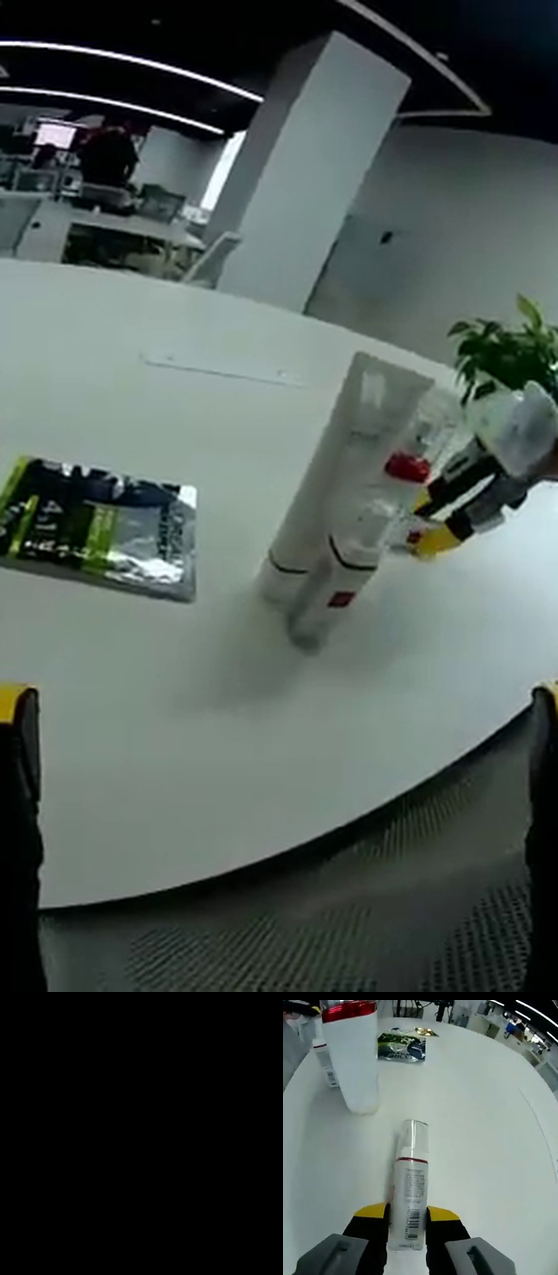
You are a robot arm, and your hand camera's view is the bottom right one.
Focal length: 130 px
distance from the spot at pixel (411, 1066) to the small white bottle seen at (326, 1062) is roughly 15 centimeters
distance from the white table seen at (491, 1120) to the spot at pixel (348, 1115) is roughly 21 centimeters
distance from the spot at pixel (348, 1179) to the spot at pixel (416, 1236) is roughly 9 centimeters
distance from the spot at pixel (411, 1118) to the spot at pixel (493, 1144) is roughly 13 centimeters
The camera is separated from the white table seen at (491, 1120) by 20 centimeters.
